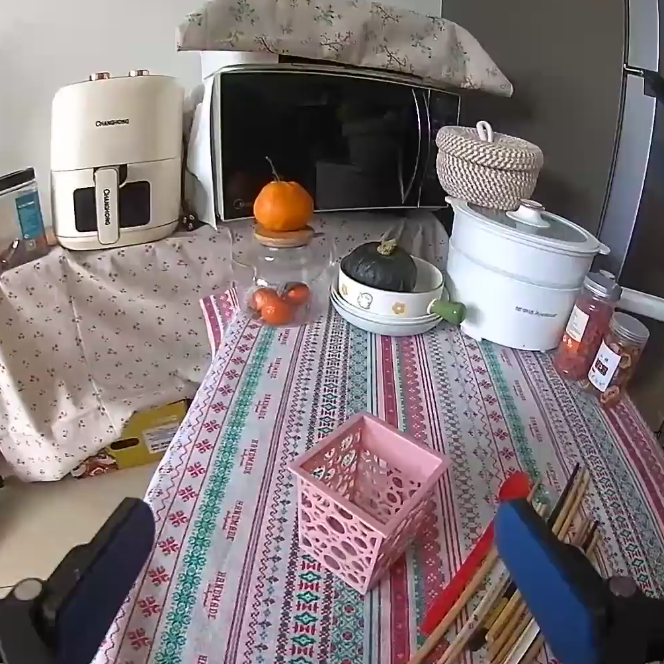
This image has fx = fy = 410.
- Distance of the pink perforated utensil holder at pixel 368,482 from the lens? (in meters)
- The camera is 0.317 meters from the pink perforated utensil holder at pixel 368,482.
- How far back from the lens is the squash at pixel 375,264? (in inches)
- About 20.4 inches from the camera.
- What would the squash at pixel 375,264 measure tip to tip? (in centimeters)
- That's around 10.3 centimeters.
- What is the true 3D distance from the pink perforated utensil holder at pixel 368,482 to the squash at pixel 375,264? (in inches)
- Roughly 12.3 inches in a straight line.
